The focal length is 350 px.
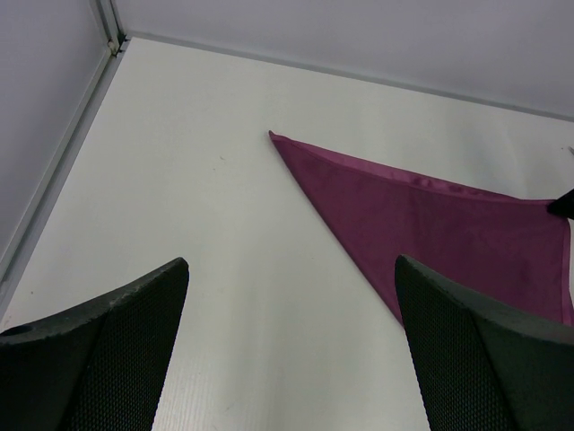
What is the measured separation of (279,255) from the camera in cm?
46.6

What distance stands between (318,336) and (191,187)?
0.263 metres

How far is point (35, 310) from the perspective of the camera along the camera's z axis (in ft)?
1.278

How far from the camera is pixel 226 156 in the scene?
0.525 m

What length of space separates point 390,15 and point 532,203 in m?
0.387

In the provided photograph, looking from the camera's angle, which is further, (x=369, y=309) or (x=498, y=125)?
(x=498, y=125)

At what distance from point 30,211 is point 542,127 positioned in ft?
2.898

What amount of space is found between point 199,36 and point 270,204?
0.351 m

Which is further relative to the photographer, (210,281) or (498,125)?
(498,125)

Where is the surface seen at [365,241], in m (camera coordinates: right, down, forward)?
(0.103, 0.035, 0.494)

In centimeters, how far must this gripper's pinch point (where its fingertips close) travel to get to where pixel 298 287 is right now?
31.0

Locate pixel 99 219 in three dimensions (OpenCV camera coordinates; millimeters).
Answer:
(-248, 3, 449)

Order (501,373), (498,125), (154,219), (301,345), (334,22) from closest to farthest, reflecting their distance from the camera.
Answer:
(501,373), (301,345), (154,219), (334,22), (498,125)

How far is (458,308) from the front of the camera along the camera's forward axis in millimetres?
91

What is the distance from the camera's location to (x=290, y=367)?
1.330 ft

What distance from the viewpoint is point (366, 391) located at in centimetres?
40.7

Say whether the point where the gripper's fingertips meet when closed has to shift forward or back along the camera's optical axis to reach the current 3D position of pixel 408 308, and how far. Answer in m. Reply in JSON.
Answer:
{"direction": "back", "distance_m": 0.018}

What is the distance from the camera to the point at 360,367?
41.8 cm

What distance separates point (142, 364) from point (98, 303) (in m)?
0.024

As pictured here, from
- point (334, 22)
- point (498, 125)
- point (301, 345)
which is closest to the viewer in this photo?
point (301, 345)

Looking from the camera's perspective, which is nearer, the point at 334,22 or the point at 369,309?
the point at 369,309

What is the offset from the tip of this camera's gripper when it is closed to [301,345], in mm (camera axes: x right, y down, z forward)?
(13, 134, 270)

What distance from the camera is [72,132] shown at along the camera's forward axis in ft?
1.752

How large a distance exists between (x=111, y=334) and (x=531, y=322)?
100mm

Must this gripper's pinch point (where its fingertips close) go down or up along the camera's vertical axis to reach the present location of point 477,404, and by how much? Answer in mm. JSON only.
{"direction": "down", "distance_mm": 26}

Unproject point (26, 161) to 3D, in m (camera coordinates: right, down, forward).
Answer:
(-0.352, -0.074, 0.460)

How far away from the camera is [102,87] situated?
56.9 centimetres
